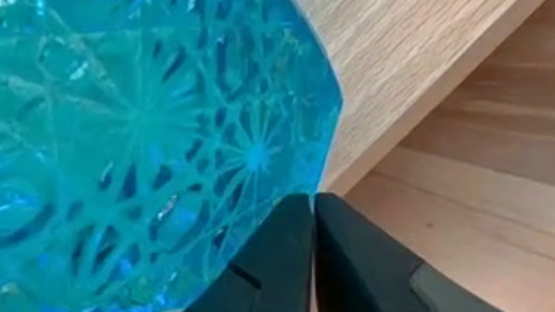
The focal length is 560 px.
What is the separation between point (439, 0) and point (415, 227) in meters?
0.076

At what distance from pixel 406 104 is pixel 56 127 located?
8.8 centimetres

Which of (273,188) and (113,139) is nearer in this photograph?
(113,139)

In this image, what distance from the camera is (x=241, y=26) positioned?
0.097 m

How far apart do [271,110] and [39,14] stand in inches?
1.80

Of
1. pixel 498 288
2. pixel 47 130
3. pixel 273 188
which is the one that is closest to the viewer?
pixel 47 130

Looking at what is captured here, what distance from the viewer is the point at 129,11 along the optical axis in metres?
0.083

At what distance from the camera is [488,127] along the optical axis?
0.174 meters

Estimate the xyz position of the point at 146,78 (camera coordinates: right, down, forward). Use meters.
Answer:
(-0.021, -0.012, 0.088)

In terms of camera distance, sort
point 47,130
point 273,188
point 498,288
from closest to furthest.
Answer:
point 47,130 → point 273,188 → point 498,288

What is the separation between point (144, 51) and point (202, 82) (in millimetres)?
12

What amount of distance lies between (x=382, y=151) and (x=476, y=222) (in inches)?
1.78

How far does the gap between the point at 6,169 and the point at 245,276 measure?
38mm

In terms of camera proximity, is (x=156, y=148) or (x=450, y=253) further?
(x=450, y=253)

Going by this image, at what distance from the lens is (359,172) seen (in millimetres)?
152

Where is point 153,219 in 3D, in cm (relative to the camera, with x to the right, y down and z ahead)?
(-2.1, 1.1, 9.7)

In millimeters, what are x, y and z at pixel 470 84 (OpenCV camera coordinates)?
(60, -23, 178)

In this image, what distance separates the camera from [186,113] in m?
0.094

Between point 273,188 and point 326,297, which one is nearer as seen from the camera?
point 326,297

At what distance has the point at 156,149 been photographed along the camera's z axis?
93 mm

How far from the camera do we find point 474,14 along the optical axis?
134 millimetres

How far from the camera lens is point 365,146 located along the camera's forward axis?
14.7 cm

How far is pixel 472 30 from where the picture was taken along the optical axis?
13.4 cm
